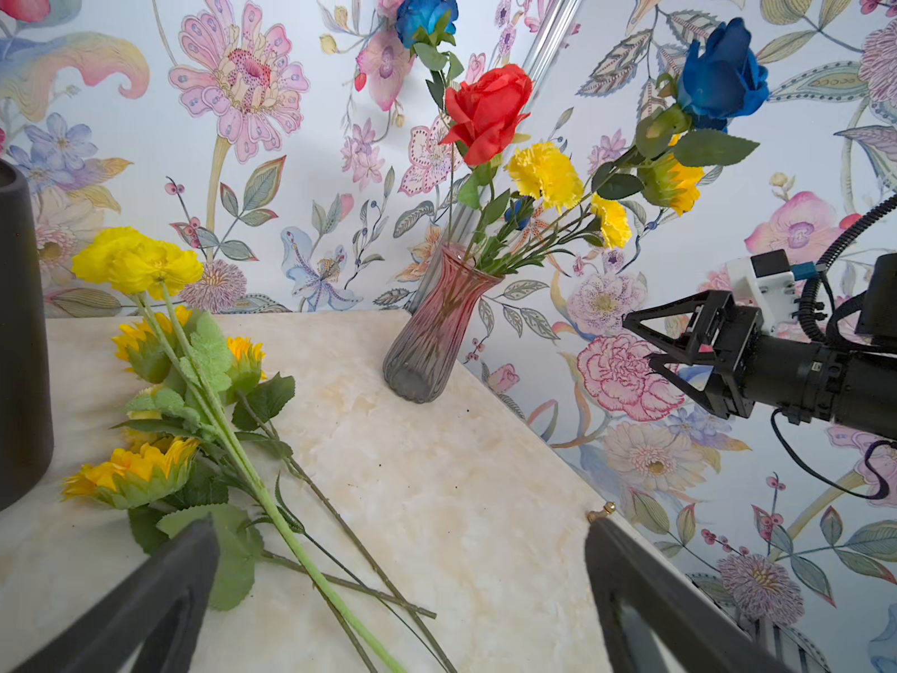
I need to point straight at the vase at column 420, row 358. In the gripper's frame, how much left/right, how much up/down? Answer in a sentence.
Aligning the claw with the vase at column 420, row 358 in the gripper's own frame takes 26 millimetres right and 195 millimetres down.

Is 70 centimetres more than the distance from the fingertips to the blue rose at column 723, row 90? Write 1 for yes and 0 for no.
1

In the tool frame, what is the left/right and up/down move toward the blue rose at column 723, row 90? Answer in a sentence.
To center the blue rose at column 723, row 90 on the tool axis, the gripper moves 226 millimetres right and 108 millimetres up.

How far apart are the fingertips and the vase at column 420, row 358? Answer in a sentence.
The vase at column 420, row 358 lies roughly 450 millimetres from the fingertips.

